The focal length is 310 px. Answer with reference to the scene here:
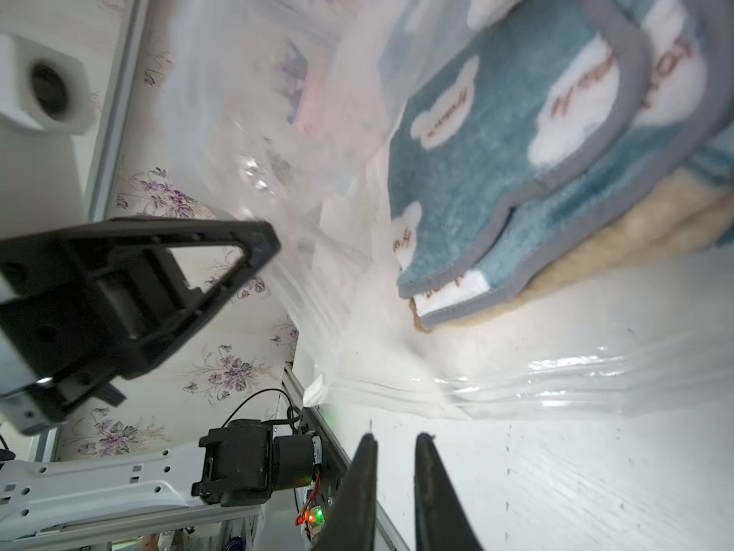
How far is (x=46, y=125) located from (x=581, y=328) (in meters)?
0.270

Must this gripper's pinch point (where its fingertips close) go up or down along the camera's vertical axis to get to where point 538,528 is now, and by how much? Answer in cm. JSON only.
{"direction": "down", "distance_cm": 8.5}

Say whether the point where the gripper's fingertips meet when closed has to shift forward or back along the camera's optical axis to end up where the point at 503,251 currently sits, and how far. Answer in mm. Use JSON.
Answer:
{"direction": "forward", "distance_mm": 62}

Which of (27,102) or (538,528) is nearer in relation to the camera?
(27,102)

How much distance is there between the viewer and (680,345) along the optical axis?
0.128 metres

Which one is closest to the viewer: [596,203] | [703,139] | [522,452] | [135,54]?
[703,139]

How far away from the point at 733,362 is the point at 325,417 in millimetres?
446

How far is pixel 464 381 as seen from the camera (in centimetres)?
23.7

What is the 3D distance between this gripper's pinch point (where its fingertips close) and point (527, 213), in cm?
11.9

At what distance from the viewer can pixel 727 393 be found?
11.3 cm

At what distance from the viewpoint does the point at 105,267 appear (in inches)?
5.78

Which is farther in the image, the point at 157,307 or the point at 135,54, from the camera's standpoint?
the point at 135,54

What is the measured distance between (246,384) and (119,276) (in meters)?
0.629

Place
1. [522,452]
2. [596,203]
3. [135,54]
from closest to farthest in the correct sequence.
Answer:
[596,203]
[522,452]
[135,54]

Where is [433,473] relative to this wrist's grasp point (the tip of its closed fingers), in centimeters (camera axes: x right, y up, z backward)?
(0.9, 0.5, 2.1)

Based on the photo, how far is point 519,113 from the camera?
16.2 cm

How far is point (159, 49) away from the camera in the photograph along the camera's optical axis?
615 mm

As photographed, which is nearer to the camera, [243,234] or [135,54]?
[243,234]

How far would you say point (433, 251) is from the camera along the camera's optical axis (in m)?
0.211

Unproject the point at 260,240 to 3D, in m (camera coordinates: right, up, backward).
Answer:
(-0.054, 0.017, -0.163)

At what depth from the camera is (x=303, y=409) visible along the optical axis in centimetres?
53.7

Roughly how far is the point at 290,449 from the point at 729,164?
1.548ft

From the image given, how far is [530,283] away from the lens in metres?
0.154

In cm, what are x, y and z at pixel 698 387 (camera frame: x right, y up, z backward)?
(14.0, -4.4, -12.1)

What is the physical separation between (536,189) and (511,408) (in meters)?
0.133

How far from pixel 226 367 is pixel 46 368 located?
0.614 metres

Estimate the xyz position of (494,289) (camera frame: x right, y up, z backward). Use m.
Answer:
(0.071, -0.007, -0.167)
